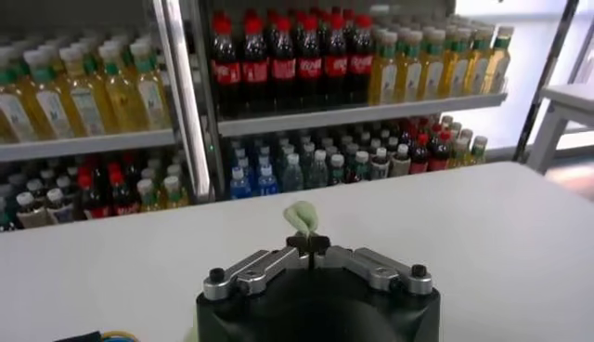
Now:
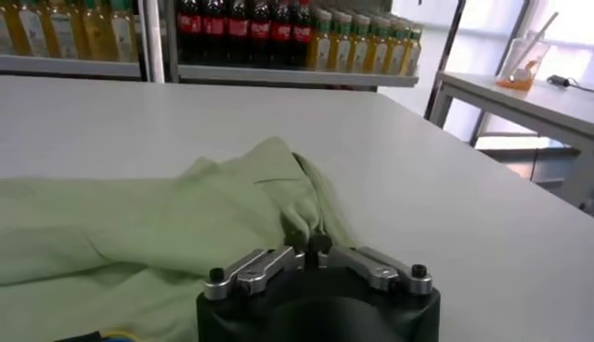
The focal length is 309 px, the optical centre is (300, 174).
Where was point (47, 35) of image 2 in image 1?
[69, 114]
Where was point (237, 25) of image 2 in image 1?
[283, 66]
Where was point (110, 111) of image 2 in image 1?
[145, 319]
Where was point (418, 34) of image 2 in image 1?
[506, 41]
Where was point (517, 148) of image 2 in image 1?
out of view
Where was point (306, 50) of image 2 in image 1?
[368, 83]
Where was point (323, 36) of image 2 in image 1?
[387, 63]
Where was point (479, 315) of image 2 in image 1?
out of view
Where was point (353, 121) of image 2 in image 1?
[539, 262]
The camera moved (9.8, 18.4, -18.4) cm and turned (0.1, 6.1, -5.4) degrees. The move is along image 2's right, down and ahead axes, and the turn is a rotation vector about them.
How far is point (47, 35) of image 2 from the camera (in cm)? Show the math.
Same point in image 1: (69, 114)
Lens distortion: small
Corrected for the turn = (69, 114) rotated by (-0.1, -6.1, 5.4) degrees = (21, 84)
Shift in y = 84 - 35 = 49 px
Pixels from centre = 84 - 174 = -90 px
Depth = (focal length × move down - pixels from centre × move ahead) / shift = (309 × 18.4 - (-90) × (-18.4)) / 49 = (5685.6 - 1656) / 49 = 4029.6 / 49 = 82.2 cm
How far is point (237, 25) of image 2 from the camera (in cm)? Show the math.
Same point in image 1: (283, 66)
Lens distortion: small
Corrected for the turn = (283, 66) rotated by (-0.1, -6.1, 5.4) degrees = (260, 63)
Shift in y = 63 - 25 = 38 px
Pixels from centre = 63 - 174 = -111 px
Depth = (focal length × move down - pixels from centre × move ahead) / shift = (309 × 18.4 - (-111) × (-18.4)) / 38 = (5685.6 - 2042.4) / 38 = 3643.2 / 38 = 95.9 cm
